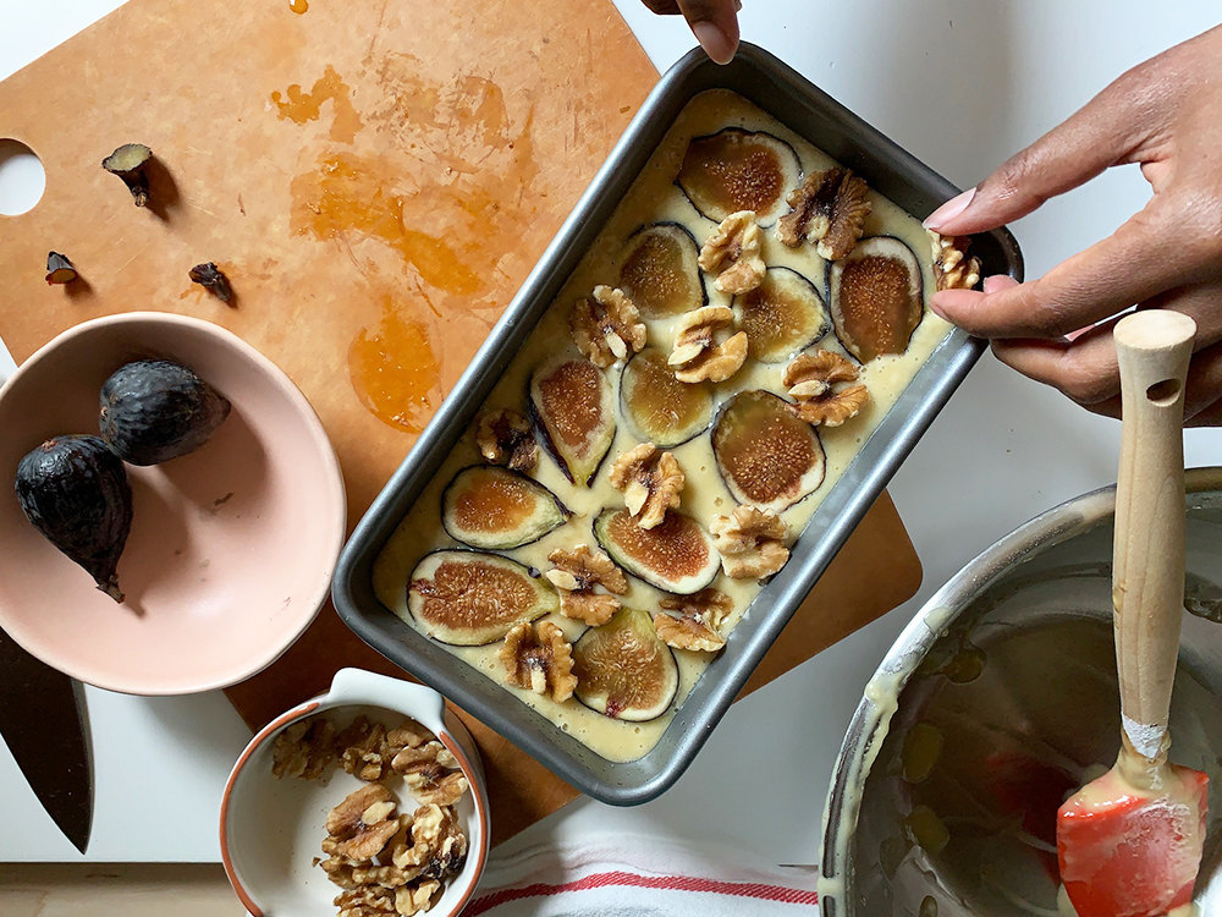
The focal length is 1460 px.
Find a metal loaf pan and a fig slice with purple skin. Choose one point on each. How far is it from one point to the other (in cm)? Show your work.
Metal loaf pan: pixel (821, 527), depth ≈ 50.6 cm
Fig slice with purple skin: pixel (475, 597), depth ≈ 51.5 cm
Difference in the image plane ≈ 12.3 cm
Depth difference = 51.5 − 50.6 = 0.9 cm
Straight-line distance = √(difference in the image plane² + depth difference²) = √(12.3² + 0.9²) = 12.3 cm
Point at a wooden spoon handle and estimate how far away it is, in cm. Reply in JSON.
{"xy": [1149, 522], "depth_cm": 41.3}
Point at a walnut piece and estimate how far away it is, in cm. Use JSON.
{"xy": [826, 213], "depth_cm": 50.7}
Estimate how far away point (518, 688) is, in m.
0.513
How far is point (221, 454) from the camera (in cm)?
52.9
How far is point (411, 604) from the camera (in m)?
0.513
